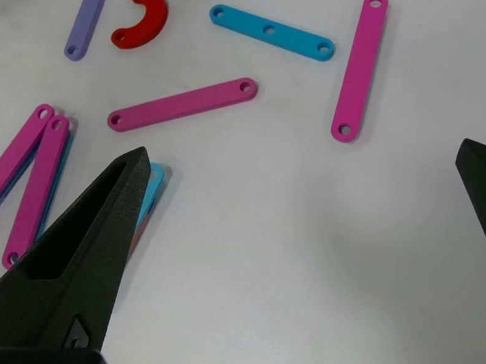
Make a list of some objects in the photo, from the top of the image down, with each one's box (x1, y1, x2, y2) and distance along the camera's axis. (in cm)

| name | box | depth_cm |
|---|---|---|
| blue plastic strip | [210, 4, 335, 61] | 33.0 |
| pink plastic strip | [108, 78, 258, 132] | 32.3 |
| pink plastic strip | [2, 115, 70, 269] | 33.2 |
| blue plastic strip | [136, 163, 165, 230] | 30.5 |

